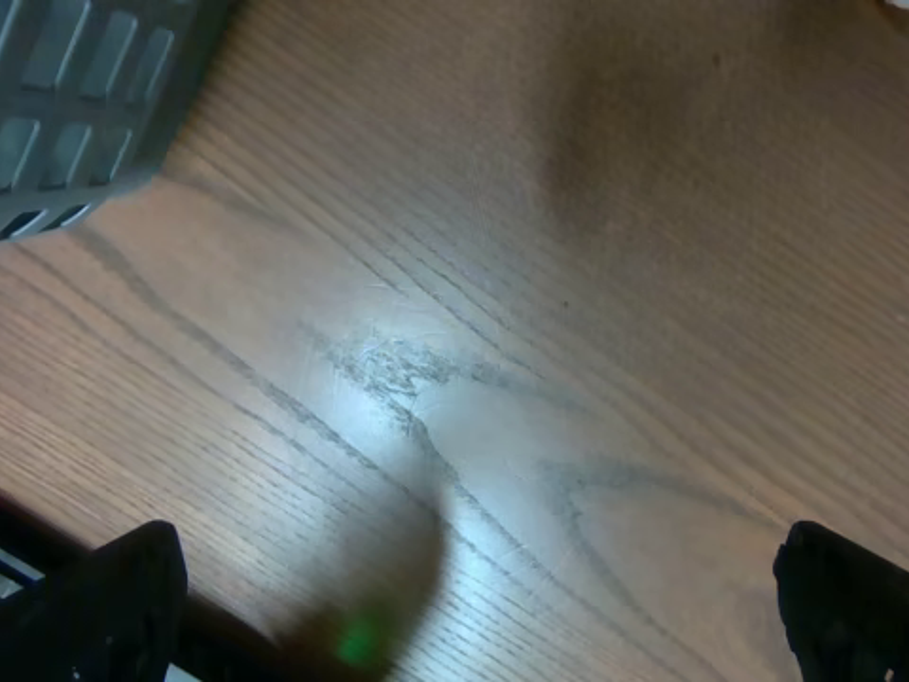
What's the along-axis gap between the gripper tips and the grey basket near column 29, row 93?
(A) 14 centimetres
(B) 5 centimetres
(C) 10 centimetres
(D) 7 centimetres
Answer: (C)
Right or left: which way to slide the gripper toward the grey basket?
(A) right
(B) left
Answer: (B)
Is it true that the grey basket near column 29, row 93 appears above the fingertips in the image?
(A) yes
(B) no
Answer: (A)
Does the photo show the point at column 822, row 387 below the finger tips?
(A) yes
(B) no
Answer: (B)
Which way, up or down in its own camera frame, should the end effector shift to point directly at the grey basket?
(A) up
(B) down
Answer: (A)
